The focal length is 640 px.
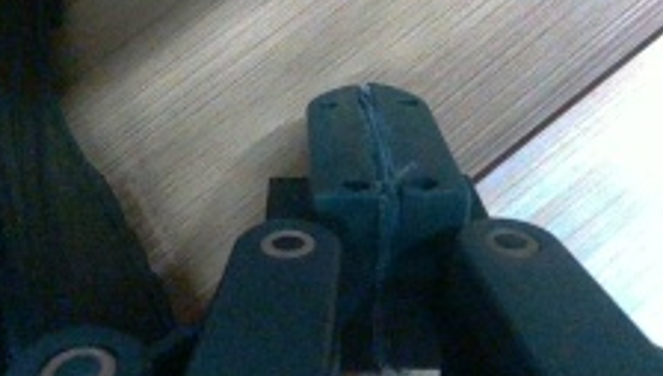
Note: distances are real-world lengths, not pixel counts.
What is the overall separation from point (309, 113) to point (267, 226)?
23mm

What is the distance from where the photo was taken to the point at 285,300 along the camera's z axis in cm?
6.5

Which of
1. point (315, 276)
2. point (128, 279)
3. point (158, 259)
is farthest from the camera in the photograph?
point (158, 259)

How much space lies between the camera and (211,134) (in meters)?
0.12

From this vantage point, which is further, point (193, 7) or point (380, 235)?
point (193, 7)

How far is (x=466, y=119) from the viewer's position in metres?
0.12

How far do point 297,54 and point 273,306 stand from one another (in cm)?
7.1

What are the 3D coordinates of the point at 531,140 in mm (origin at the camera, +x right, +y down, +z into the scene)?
(35, -8, 113)

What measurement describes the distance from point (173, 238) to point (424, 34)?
61 mm

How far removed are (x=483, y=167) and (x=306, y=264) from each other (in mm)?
54

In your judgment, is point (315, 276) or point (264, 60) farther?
point (264, 60)

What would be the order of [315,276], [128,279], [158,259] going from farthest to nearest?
[158,259] → [128,279] → [315,276]

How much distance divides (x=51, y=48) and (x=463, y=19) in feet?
0.28

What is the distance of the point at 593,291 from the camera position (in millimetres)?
67

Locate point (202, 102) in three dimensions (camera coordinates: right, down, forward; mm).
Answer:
(-26, -17, 125)

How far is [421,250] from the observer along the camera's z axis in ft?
0.26

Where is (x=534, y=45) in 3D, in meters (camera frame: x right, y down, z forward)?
(0.037, -0.026, 0.117)

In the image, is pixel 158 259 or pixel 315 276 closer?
pixel 315 276

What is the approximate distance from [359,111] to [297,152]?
28mm

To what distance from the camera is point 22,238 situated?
0.297 ft

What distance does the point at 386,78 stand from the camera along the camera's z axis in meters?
0.12

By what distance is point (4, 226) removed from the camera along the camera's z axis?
96 millimetres

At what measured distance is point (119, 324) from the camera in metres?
0.09
